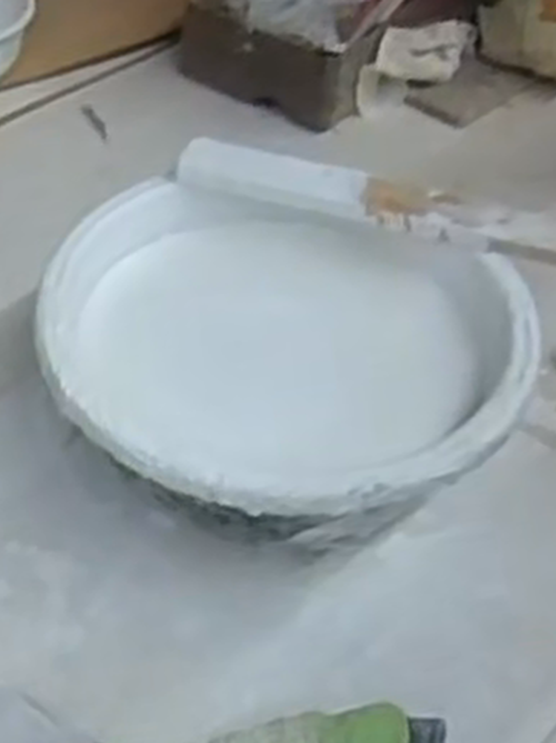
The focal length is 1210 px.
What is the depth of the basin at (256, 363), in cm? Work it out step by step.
Edges: (35, 310), (521, 416)
Actual size ≈ 23.4 cm
Size in the image = √((521 − 35)² + (416 − 310)²) = 497 px
Depth = focal length × actual size / size in the image = 1210 × 23.4 / 497 = 57.0 cm
